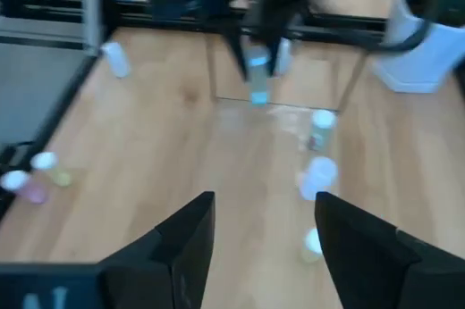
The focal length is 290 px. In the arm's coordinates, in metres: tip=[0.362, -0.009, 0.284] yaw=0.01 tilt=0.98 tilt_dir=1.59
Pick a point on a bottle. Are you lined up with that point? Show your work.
Bottle: pixel (44, 161)
Where the gripper would land if lowered vertically: (251, 308)
Gap right in the image ≈ -0.283 m
Gap up in the image ≈ 0.178 m
Image right, in the arm's axes = (cos(yaw), sin(yaw)) = (cos(0.01), sin(0.01)) = (1.000, 0.010)
Image up, in the arm's axes = (-sin(yaw), cos(yaw)) = (-0.010, 1.000)
Move = gap right × image right + gap up × image up = -0.283 × (1.000, 0.010) + 0.178 × (-0.010, 1.000) = (-0.285, 0.175) m
New position = tip + move = (0.362, -0.009) + (-0.285, 0.175) = (0.077, 0.166) m
Distance to move = √((-0.285)² + 0.175²) = 0.334 m
Lined up (within 0.02 m)? 0.334 ≥ 0.02, so no
